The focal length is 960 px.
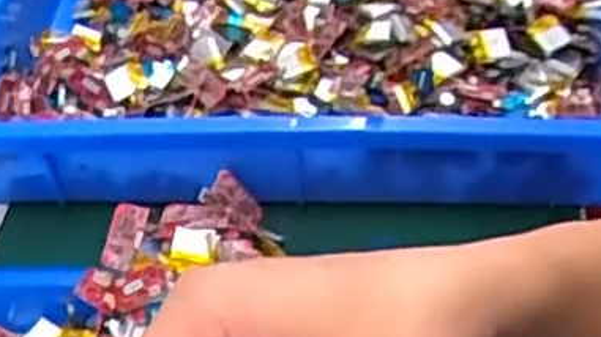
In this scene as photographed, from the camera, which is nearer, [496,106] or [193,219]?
[193,219]

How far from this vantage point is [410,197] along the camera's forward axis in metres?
0.489

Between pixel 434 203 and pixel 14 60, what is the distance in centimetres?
24.8

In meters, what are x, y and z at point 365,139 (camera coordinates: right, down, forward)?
(0.030, -0.014, 0.450)

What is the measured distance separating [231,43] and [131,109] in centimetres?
7.5

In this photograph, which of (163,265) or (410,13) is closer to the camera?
(163,265)

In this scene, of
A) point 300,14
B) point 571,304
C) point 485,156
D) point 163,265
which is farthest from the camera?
point 300,14

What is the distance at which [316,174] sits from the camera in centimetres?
47.4

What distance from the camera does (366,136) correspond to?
44.8cm

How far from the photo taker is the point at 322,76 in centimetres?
52.9

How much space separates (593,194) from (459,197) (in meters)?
0.064

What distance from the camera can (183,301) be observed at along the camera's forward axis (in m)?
0.262

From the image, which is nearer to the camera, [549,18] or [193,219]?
[193,219]

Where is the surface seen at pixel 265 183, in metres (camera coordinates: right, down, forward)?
(-0.017, 0.007, 0.482)

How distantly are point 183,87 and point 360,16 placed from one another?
114mm

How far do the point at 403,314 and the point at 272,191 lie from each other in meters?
0.230

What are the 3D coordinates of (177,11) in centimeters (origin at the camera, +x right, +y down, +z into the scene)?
(-7.5, -9.5, 58.1)

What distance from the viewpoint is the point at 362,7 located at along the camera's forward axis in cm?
55.3

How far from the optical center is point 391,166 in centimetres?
46.9

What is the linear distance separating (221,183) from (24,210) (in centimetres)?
13.5

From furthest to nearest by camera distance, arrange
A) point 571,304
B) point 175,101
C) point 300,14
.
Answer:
point 300,14 > point 175,101 > point 571,304

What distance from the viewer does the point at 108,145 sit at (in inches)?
18.15

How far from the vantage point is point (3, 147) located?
463 mm
